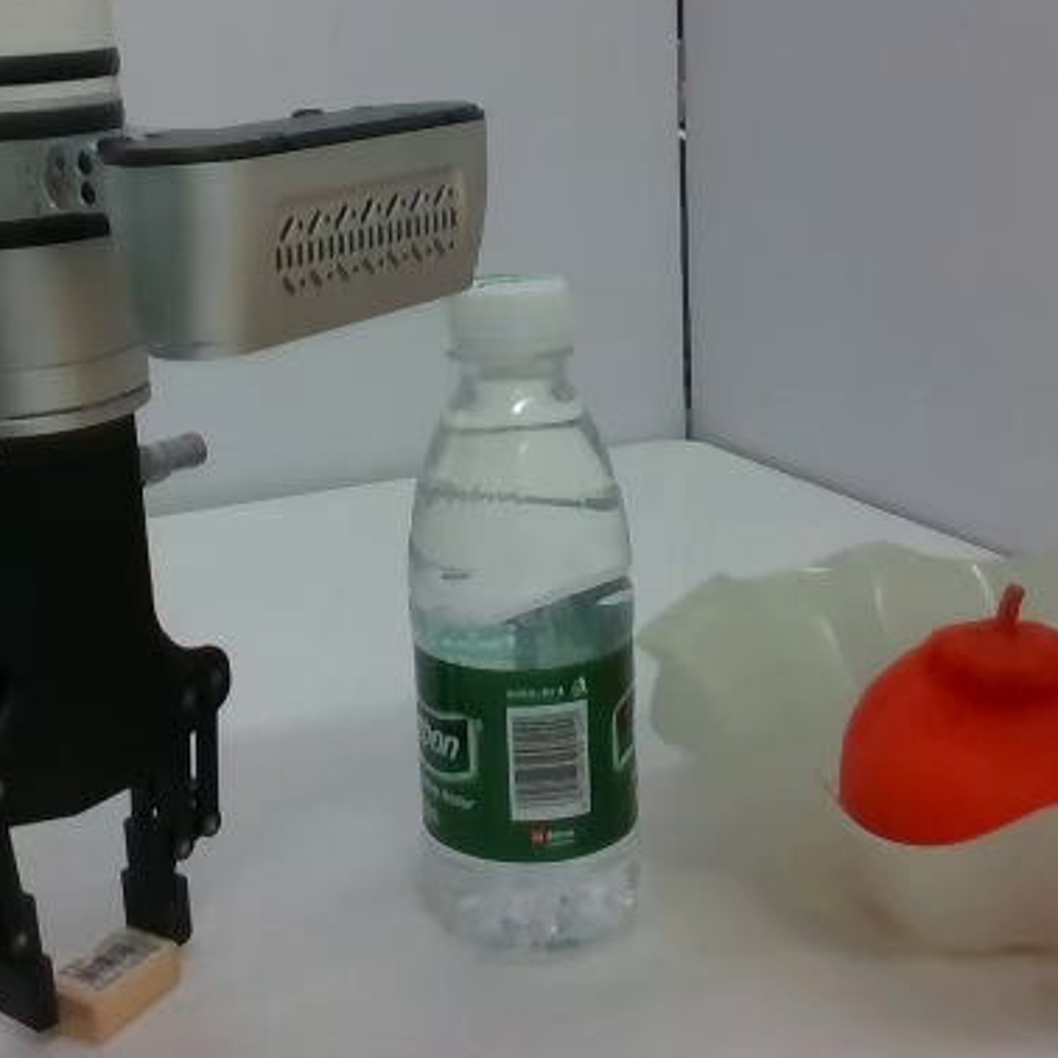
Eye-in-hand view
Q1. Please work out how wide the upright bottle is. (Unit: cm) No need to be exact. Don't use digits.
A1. Six centimetres.

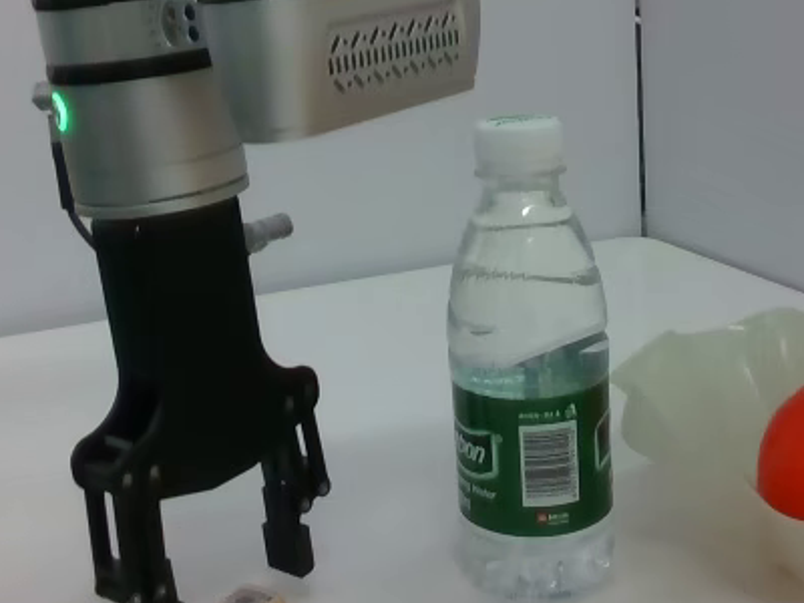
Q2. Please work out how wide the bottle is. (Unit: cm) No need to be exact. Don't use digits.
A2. Six centimetres.

